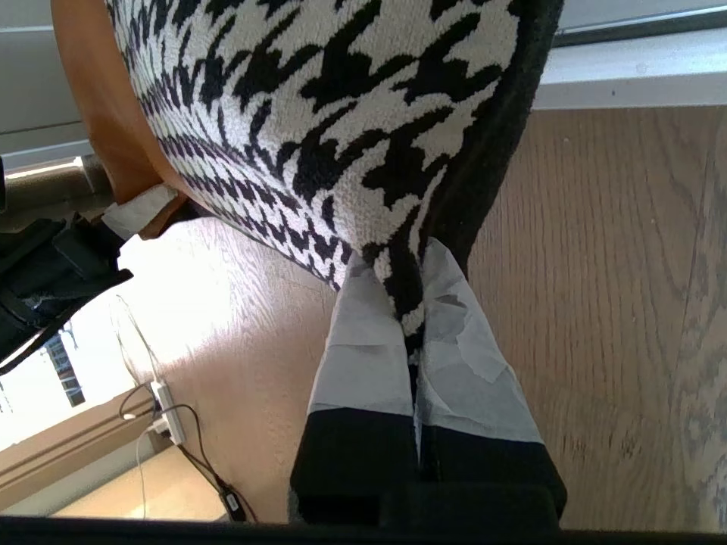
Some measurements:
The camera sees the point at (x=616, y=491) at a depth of 16.2 in.
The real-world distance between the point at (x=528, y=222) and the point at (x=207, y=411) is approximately 41.3 in.
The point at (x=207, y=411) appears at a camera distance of 47.6 in.
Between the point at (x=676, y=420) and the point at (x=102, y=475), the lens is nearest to the point at (x=676, y=420).
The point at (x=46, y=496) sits 54.2 in from the camera.
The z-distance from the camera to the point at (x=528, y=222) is 15.0 in.
